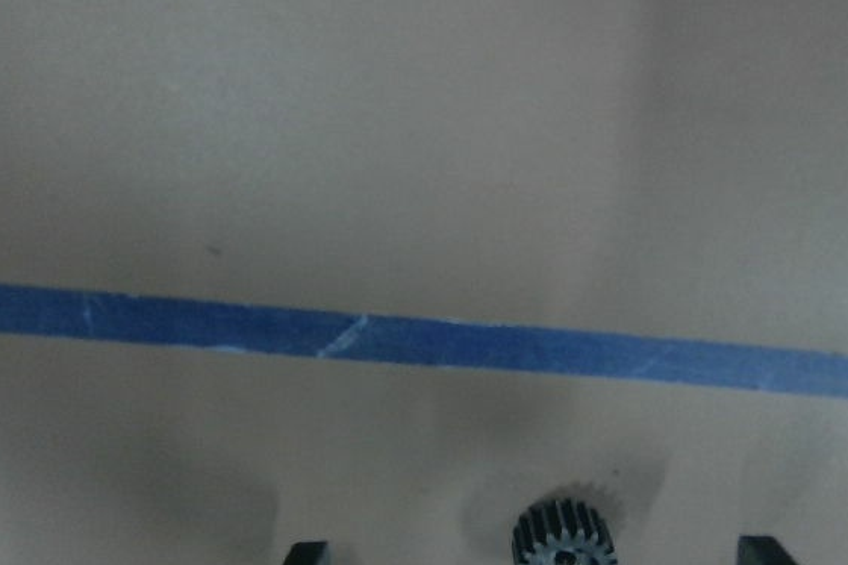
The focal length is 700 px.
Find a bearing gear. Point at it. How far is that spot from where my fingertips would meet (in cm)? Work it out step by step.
Where the fingertips would meet: pixel (529, 557), depth ≈ 16.0 cm
Bearing gear: pixel (564, 552), depth ≈ 15.1 cm
Forward = object depth − fingertip depth = 15.1 − 16.0 = -0.9 cm
Right of the fingertips ≈ 0.7 cm
Down from the fingertips ≈ -0.5 cm
Total distance = √(forward² + right² + down²) = √((-0.9)² + 0.7² + (-0.5)²) = 1.2 cm
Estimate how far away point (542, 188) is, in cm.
12.9
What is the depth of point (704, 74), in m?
0.123
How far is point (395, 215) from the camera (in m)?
0.129
